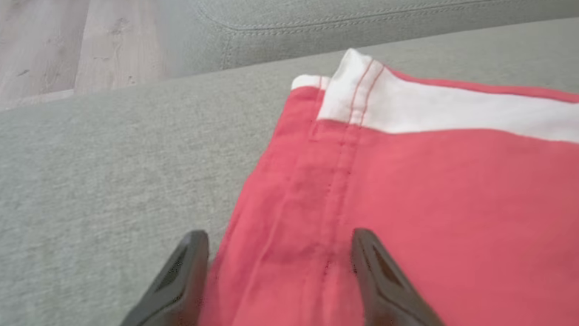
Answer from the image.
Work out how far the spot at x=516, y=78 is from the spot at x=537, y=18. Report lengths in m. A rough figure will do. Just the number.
0.33
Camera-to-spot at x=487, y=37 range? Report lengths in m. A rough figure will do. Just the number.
0.24
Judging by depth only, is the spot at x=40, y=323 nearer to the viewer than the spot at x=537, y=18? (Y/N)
Y.
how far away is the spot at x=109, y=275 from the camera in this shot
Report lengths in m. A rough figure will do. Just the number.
0.10
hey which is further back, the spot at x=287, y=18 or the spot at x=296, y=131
spot at x=287, y=18
